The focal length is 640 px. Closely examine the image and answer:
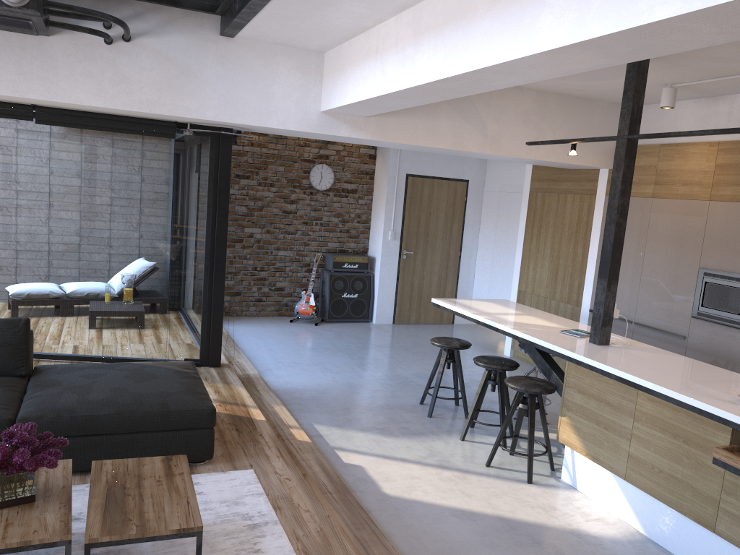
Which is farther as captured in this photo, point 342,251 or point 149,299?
point 342,251

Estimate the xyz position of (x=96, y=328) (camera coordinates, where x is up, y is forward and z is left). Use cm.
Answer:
(-35, 549, 234)

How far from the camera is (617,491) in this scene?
390cm

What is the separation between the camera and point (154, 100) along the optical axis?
4.60 meters

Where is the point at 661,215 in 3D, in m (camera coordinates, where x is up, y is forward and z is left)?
(0.64, 5.72, -2.60)

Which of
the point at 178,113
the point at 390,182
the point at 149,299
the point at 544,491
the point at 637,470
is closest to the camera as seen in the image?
the point at 637,470

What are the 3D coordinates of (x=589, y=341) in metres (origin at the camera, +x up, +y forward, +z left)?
(-0.38, 4.54, -1.55)

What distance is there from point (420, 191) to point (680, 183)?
13.1 feet

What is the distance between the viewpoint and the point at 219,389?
5.03 m

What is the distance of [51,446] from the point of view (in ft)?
8.09

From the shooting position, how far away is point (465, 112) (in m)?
5.55

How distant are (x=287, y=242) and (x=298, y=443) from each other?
485 centimetres

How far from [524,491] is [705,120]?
142 inches

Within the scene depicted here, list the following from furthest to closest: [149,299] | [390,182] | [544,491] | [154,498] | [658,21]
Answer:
[390,182], [149,299], [544,491], [154,498], [658,21]

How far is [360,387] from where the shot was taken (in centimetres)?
605

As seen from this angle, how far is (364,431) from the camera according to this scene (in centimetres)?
495

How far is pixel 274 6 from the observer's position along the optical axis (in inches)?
150

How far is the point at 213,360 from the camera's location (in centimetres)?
559

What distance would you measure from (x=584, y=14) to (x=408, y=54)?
4.84 feet

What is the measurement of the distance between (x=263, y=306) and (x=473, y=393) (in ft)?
12.3

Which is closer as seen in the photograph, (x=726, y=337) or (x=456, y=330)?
(x=726, y=337)

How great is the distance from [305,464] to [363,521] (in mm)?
749
